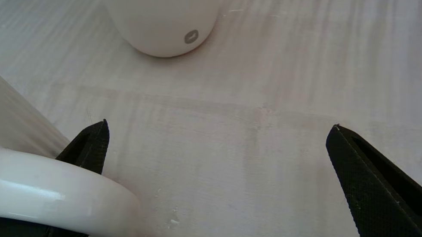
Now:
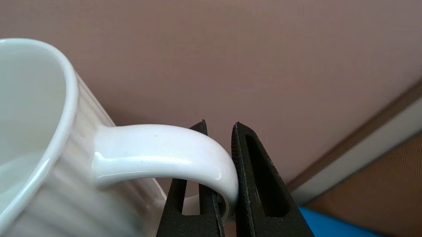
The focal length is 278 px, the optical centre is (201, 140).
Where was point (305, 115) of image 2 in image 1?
out of view
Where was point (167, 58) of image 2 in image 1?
out of view
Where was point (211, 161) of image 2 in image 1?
moved
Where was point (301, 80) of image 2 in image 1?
out of view
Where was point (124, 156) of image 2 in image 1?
moved
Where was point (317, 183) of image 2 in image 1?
out of view
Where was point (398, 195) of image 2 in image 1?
out of view
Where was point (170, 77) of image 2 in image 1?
out of view
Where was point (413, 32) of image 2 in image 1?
out of view
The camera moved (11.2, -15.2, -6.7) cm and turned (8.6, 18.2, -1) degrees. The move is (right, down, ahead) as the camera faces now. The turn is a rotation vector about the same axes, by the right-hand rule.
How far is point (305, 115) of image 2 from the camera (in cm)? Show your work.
In image 1: out of view, so can't triangulate
Depth by eye ≈ 39.1 cm
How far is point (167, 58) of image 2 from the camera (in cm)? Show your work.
In image 1: out of view, so can't triangulate
Depth by eye ≈ 31.7 cm
